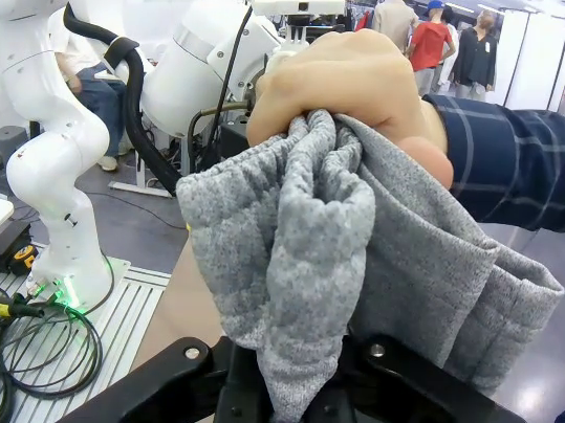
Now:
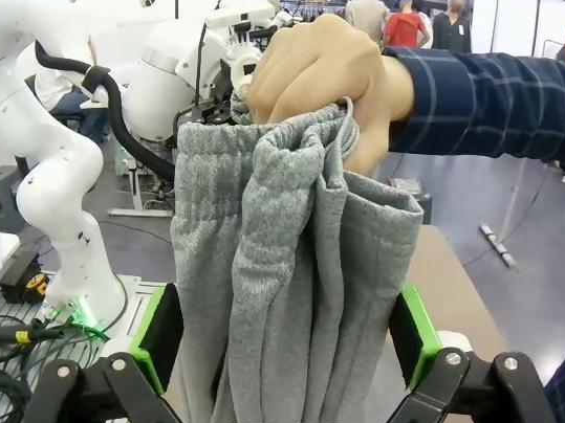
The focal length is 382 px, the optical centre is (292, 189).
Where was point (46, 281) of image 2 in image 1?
[34, 254]
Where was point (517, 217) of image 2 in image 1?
[519, 243]
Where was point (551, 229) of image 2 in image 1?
[551, 261]
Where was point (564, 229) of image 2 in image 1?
[564, 262]
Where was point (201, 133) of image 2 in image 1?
moved
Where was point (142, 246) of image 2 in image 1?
[139, 224]
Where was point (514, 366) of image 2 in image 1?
on the gripper
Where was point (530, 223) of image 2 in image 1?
[531, 251]
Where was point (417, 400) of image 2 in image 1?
on the gripper
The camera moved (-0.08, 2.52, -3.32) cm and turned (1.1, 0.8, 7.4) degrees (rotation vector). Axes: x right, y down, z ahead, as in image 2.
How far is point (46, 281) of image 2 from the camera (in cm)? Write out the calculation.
In image 1: (34, 254)
Lens distortion: too large to triangulate
Depth ~ 79.0 cm
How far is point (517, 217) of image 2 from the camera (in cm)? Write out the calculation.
In image 1: (519, 243)
Lens distortion: too large to triangulate
Depth ~ 262.4 cm
